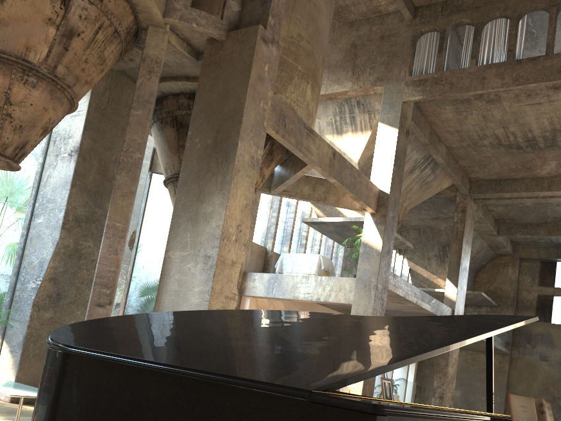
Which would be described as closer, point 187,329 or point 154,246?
point 187,329

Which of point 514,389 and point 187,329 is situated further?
point 514,389

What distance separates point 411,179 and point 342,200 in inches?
230

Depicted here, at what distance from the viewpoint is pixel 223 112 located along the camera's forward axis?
9061 millimetres

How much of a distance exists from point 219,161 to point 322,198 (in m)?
6.34

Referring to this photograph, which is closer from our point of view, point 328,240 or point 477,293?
point 328,240

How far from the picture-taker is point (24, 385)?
741cm

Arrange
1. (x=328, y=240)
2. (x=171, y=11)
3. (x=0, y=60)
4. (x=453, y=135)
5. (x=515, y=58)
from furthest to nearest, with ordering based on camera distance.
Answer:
(x=328, y=240), (x=453, y=135), (x=515, y=58), (x=171, y=11), (x=0, y=60)

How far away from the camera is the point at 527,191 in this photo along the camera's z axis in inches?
797

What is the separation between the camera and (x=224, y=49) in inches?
374

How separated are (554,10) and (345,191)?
6481 millimetres

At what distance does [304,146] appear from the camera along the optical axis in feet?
39.1

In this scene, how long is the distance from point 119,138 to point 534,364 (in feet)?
77.0

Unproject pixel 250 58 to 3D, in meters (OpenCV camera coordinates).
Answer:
(-0.47, -2.30, 9.09)

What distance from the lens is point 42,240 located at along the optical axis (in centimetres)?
1030

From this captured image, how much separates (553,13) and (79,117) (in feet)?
36.2

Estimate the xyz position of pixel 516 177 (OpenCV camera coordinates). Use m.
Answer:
(8.43, -1.15, 20.51)

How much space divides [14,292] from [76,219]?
5.85 ft

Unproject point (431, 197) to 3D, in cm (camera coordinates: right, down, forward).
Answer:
(588, -48, 2233)

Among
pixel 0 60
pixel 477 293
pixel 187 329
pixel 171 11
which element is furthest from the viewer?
pixel 477 293

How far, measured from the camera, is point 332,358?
1.09m

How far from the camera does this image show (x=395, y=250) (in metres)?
26.6

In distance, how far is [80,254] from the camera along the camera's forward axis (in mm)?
10441
